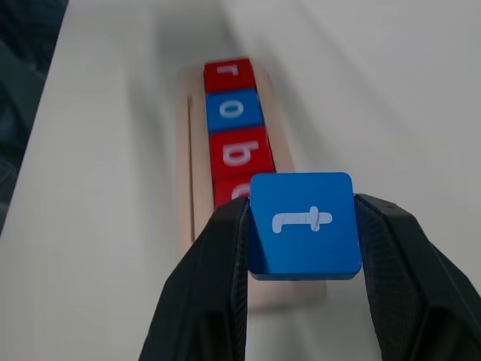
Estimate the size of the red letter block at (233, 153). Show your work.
Physical span ~ 3.1 cm
Edges: (210, 157), (269, 148)
Span in pixels = sqrt((269 - 210)**2 + (157 - 148)**2) = 60 px
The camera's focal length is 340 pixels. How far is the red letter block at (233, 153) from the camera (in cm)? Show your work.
Depth = focal length * physical span / span in pixels = 340 * 3.1 / 60 = 17.6 cm
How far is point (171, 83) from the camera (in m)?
0.23
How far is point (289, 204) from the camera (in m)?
0.10
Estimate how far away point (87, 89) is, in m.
0.23
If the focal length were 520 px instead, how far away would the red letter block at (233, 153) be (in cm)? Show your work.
Depth = focal length * physical span / span in pixels = 520 * 3.1 / 60 = 26.9 cm
